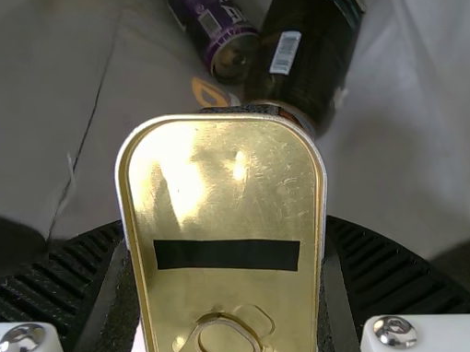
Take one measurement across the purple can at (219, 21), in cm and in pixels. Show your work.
Physical size ≈ 5.0 cm
Endpoints: (191, 39), (240, 8)
Size in the image = √((240 - 191)² + (39 - 8)²) = 58 px
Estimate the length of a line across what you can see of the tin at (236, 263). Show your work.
Physical size ≈ 5.2 cm
Endpoints: (133, 263), (320, 263)
Size in the image = 320 - 133 = 187 px
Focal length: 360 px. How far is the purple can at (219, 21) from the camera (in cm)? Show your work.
Depth = focal length × physical size / size in the image = 360 × 5.0 / 58 = 31.0 cm
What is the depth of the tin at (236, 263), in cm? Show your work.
Depth = focal length × physical size / size in the image = 360 × 5.2 / 187 = 10.0 cm
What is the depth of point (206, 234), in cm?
9.9
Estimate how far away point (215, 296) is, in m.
0.10
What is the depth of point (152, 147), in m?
0.09
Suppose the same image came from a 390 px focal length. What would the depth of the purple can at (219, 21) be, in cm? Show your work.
Depth = focal length × physical size / size in the image = 390 × 5.0 / 58 = 33.6 cm
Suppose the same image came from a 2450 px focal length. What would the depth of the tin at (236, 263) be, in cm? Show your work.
Depth = focal length × physical size / size in the image = 2450 × 5.2 / 187 = 68.1 cm
